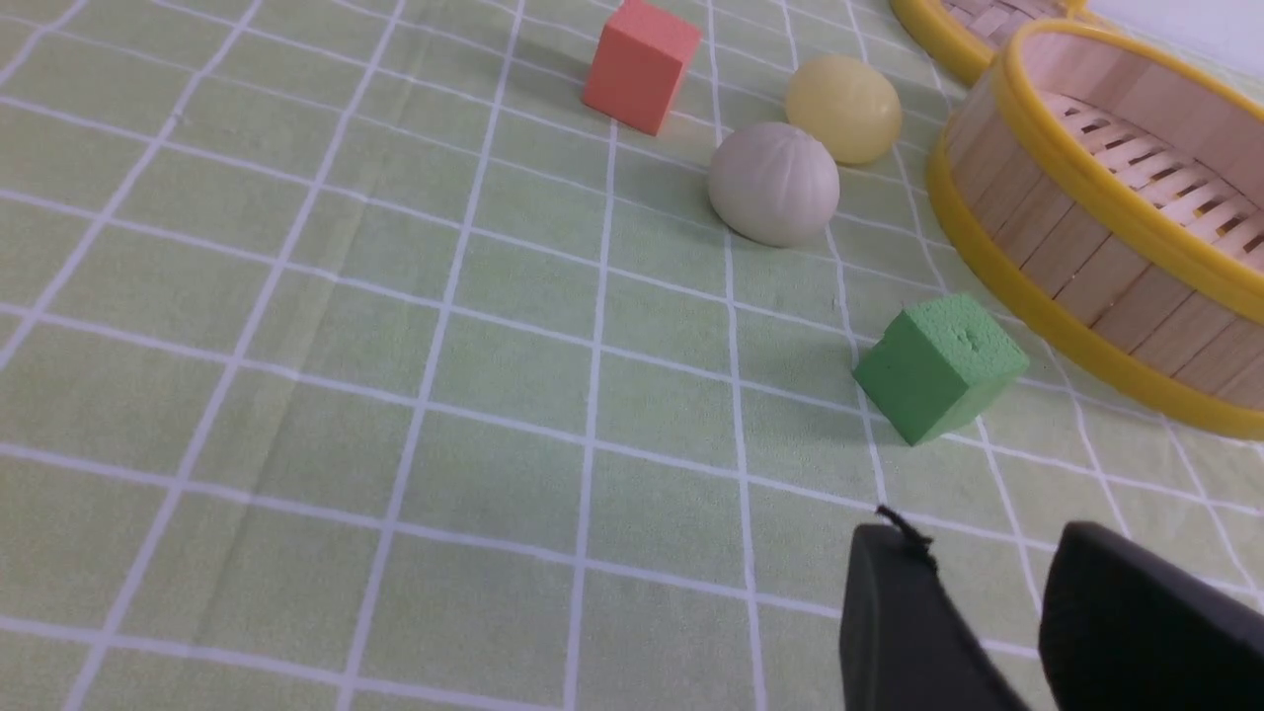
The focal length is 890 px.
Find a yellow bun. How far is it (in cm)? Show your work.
Position in the image: (840, 97)
Opposite edges: (799, 68), (892, 145)
Apparent span = sqrt((892 - 799)^2 + (145 - 68)^2) = 121 px
True span: about 5.5 cm
Distance = focal length * true span / apparent span = 890 * 5.5 / 121 = 40.5 cm
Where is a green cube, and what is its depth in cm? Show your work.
Position in the image: (945, 358)
Opposite edges: (884, 414), (990, 316)
Apparent span = sqrt((990 - 884)^2 + (414 - 316)^2) = 144 px
True span: about 4.8 cm
Distance = focal length * true span / apparent span = 890 * 4.8 / 144 = 29.7 cm
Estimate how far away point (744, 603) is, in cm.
23.4
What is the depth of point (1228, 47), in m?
0.755
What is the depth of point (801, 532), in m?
0.257
